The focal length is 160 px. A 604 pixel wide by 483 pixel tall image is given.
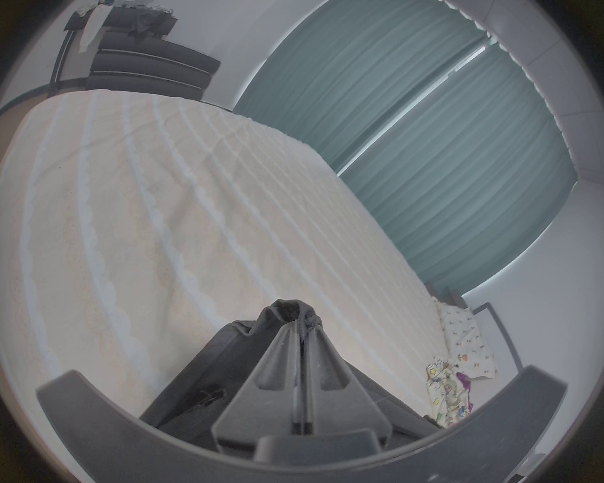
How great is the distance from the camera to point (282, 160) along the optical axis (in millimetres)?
541

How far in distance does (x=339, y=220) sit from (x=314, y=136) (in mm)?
1241

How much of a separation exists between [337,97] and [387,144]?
24.30 inches

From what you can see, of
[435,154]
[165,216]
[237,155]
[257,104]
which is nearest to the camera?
[165,216]

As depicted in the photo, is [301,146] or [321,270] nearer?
[321,270]

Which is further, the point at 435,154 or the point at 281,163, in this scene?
the point at 435,154

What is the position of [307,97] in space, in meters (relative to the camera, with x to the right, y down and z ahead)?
(0.056, -1.363, 1.258)

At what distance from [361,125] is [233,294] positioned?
1.58 m

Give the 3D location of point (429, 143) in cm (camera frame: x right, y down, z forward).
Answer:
(104.8, -80.4, 101.9)

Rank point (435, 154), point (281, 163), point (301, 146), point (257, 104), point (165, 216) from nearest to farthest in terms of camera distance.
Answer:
point (165, 216) → point (281, 163) → point (301, 146) → point (435, 154) → point (257, 104)

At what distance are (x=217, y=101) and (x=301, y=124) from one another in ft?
3.54

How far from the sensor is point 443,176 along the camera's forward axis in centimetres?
106.2

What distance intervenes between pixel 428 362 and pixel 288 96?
217.9 centimetres

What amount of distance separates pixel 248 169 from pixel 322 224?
0.759ft

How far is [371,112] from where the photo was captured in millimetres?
1112

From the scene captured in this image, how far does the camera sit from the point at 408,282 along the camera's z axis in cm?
79.0

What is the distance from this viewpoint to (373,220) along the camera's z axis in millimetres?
1044

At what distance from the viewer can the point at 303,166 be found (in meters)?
0.67

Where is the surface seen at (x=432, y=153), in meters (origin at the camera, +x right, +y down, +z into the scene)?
(1.080, -0.728, 1.034)

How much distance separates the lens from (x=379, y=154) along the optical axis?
1227mm

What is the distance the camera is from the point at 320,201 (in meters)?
0.54

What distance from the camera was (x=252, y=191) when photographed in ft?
1.01

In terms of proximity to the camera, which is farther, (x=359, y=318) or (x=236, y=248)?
(x=359, y=318)
